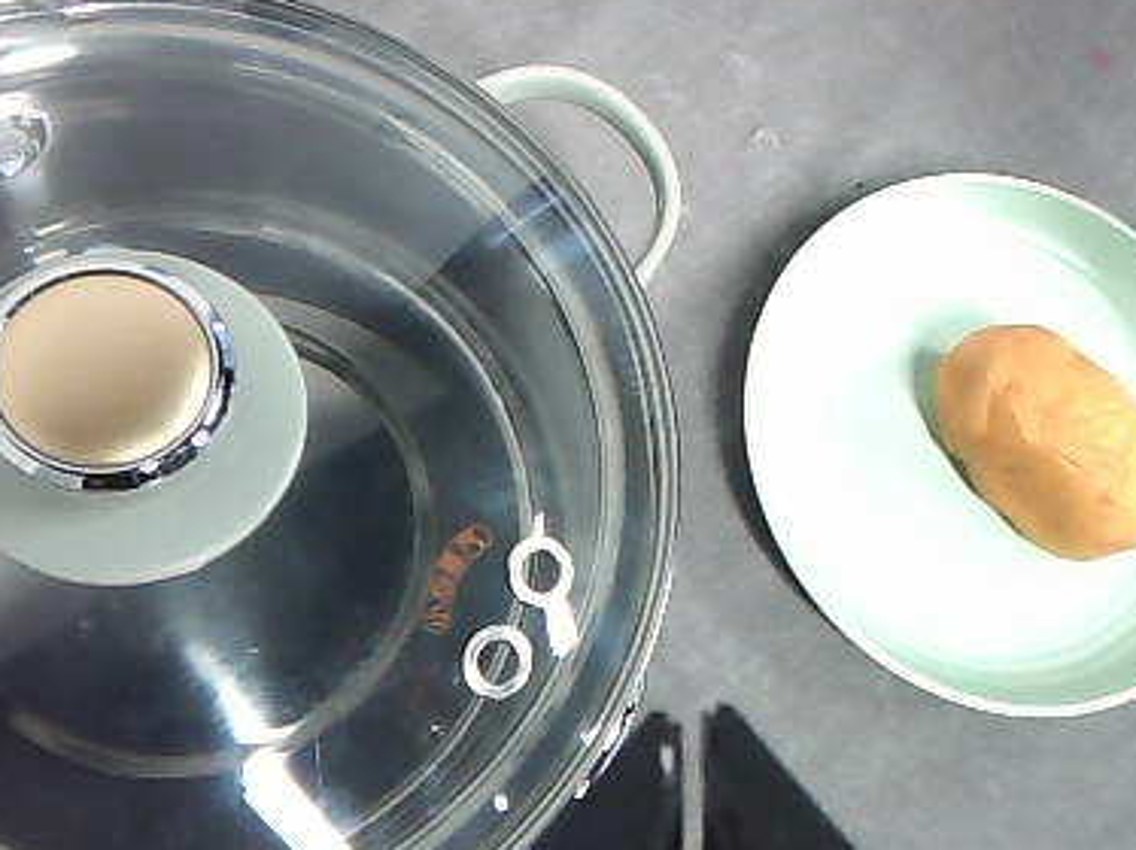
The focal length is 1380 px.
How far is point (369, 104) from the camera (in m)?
0.361
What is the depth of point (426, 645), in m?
0.411
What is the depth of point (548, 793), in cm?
31.9
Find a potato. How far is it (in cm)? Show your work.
Location: (1052, 441)
Endpoints: (990, 503), (1116, 377)
Size in the image = sqrt((1116 - 990)^2 + (503 - 377)^2) = 178 px
Real size: about 6.3 cm
Distance = focal length * real size / size in the image = 1380 * 6.3 / 178 = 48.8 cm
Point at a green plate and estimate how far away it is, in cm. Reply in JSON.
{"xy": [991, 623], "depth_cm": 50.2}
